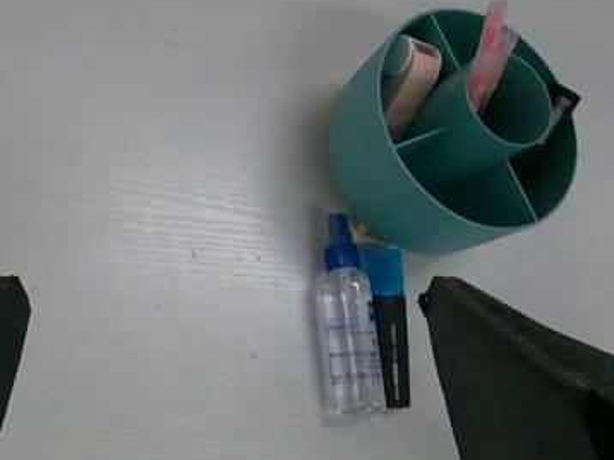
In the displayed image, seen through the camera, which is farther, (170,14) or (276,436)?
(170,14)

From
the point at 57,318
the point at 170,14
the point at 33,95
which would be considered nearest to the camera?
the point at 57,318

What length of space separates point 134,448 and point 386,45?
0.278 meters

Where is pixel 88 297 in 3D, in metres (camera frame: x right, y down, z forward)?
(-0.129, 0.040, 0.386)

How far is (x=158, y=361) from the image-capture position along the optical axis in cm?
39.5

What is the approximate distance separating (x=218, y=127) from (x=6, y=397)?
0.332 m

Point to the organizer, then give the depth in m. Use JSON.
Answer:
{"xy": [419, 199], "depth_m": 0.400}

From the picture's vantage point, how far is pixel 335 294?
1.427 feet

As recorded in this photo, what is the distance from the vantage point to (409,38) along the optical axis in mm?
412

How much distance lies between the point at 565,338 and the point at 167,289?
325 millimetres

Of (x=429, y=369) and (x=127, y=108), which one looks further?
(x=429, y=369)

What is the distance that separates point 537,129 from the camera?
41.2 centimetres

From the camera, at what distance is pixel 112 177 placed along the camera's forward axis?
1.348 feet

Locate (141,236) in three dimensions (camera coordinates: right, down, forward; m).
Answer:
(-0.103, 0.004, 0.409)

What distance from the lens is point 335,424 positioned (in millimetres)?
431

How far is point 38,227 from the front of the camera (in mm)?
385

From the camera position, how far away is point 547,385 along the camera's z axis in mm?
94

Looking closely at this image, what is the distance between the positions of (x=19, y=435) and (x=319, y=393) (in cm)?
18.2
